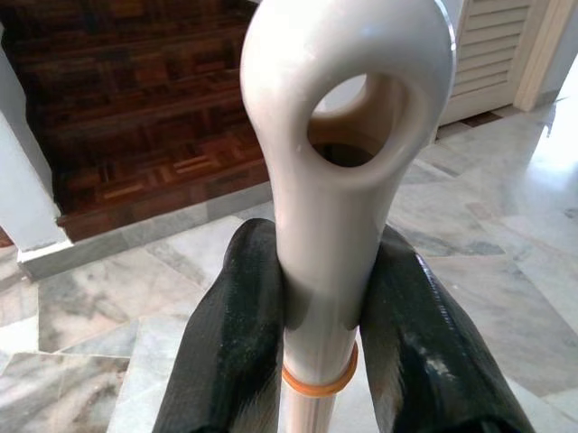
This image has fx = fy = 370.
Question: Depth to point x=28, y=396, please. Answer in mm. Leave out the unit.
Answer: 826

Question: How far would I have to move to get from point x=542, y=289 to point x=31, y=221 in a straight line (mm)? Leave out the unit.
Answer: 1408

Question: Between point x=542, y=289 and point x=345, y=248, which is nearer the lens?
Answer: point x=345, y=248

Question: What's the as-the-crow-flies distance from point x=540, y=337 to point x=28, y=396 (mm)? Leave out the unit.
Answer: 1200

